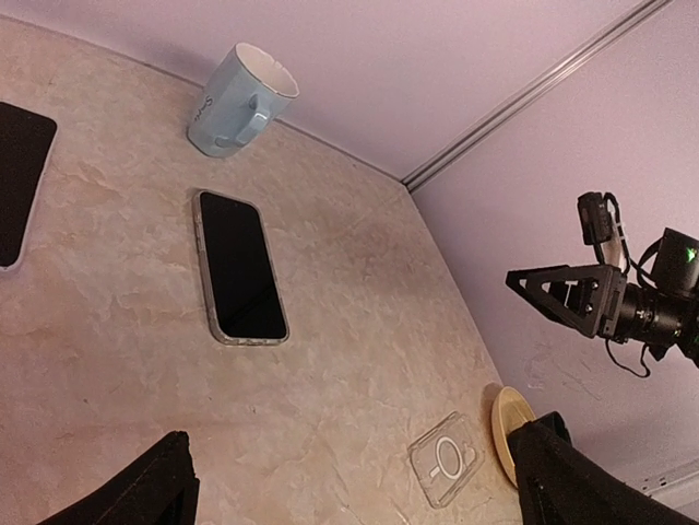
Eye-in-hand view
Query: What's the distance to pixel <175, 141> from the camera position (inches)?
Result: The depth is 14.3in.
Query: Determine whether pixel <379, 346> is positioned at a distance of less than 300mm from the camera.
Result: No
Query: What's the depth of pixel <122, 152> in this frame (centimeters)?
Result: The camera is 29.9cm from pixel <122, 152>.
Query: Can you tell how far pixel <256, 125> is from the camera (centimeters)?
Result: The camera is 32.1cm from pixel <256, 125>.
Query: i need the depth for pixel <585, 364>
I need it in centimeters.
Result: Roughly 64.6cm.
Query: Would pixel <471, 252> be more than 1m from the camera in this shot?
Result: No
